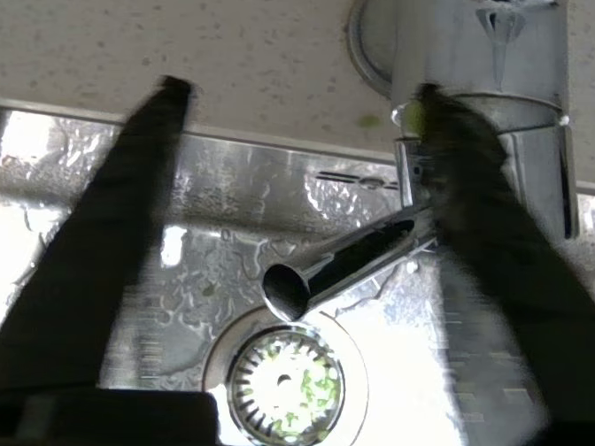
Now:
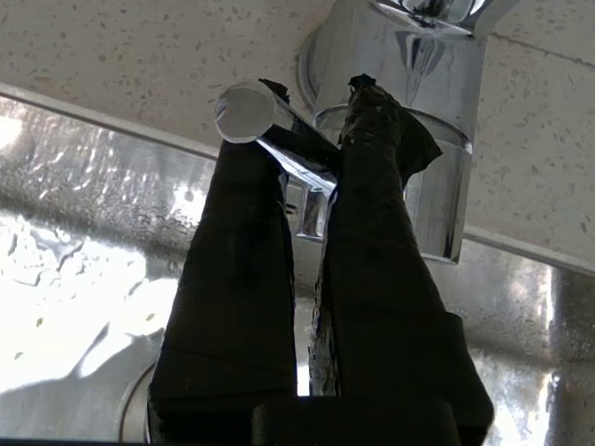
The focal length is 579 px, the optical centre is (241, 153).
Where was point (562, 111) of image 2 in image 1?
out of view
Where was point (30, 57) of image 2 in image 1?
[72, 73]
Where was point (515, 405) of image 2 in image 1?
hidden
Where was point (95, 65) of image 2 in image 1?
[139, 71]
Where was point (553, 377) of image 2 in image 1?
out of view
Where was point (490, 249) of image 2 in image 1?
hidden
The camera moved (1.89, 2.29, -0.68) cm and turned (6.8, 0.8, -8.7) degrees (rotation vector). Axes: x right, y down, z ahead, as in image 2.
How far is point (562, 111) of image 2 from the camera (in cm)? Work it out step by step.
In image 1: out of view, so can't triangulate
Depth ≈ 23.5 cm
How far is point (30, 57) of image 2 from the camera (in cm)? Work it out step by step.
In image 1: (72, 73)
Lens distortion: small
Without the rotation = (72, 73) rotated by (-6.8, -0.8, 8.7) degrees = (74, 117)
Disparity in y = 117 - 57 = 60 px
Pixels from centre = 117 - 153 = -36 px
Depth = (focal length × move down - pixels from centre × move ahead) / disparity = (579 × 2.29 - (-36) × (-0.68)) / 60 = (1325.91 - 24.48) / 60 = 1301.43 / 60 = 21.7 cm
